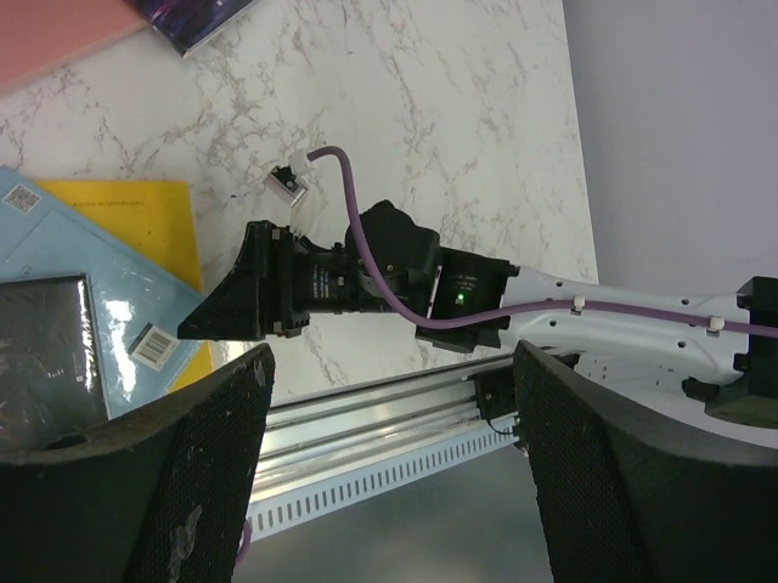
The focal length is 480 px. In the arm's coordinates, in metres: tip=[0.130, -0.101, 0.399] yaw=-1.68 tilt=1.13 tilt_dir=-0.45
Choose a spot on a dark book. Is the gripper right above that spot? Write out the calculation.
Dark book: pixel (52, 400)
Going straight down, the gripper lands at: (167, 360)
Gap right in the image ≈ -0.091 m
Gap up in the image ≈ -0.032 m
Image right, in the arm's axes = (cos(yaw), sin(yaw)) = (cos(-1.68), sin(-1.68)) = (-0.109, -0.994)
Image up, in the arm's axes = (-sin(yaw), cos(yaw)) = (0.994, -0.109)
Move = gap right × image right + gap up × image up = -0.091 × (-0.109, -0.994) + (-0.032) × (0.994, -0.109) = (-0.022, 0.094) m
New position = tip + move = (0.130, -0.101) + (-0.022, 0.094) = (0.108, -0.007) m
Length of the move = √((-0.022)² + 0.094²) = 0.097 m
Lined up (within 0.02 m)? 0.097 ≥ 0.02, so no
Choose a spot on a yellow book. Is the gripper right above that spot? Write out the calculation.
Yellow book: pixel (147, 213)
Going straight down, the gripper lands at: (167, 360)
Gap right in the image ≈ -0.030 m
Gap up in the image ≈ 0.142 m
Image right, in the arm's axes = (cos(yaw), sin(yaw)) = (cos(-1.68), sin(-1.68)) = (-0.109, -0.994)
Image up, in the arm's axes = (-sin(yaw), cos(yaw)) = (0.994, -0.109)
Move = gap right × image right + gap up × image up = -0.030 × (-0.109, -0.994) + 0.142 × (0.994, -0.109) = (0.144, 0.014) m
New position = tip + move = (0.130, -0.101) + (0.144, 0.014) = (0.274, -0.087) m
Length of the move = √(0.144² + 0.014²) = 0.145 m
Lined up (within 0.02 m)? 0.145 ≥ 0.02, so no
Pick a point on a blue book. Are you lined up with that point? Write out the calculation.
Blue book: pixel (141, 303)
Going straight down, the gripper lands at: (167, 360)
Gap right in the image ≈ -0.031 m
Gap up in the image ≈ 0.052 m
Image right, in the arm's axes = (cos(yaw), sin(yaw)) = (cos(-1.68), sin(-1.68)) = (-0.109, -0.994)
Image up, in the arm's axes = (-sin(yaw), cos(yaw)) = (0.994, -0.109)
Move = gap right × image right + gap up × image up = -0.031 × (-0.109, -0.994) + 0.052 × (0.994, -0.109) = (0.055, 0.025) m
New position = tip + move = (0.130, -0.101) + (0.055, 0.025) = (0.185, -0.076) m
Length of the move = √(0.055² + 0.025²) = 0.060 m
Lined up (within 0.02 m)? 0.060 ≥ 0.02, so no
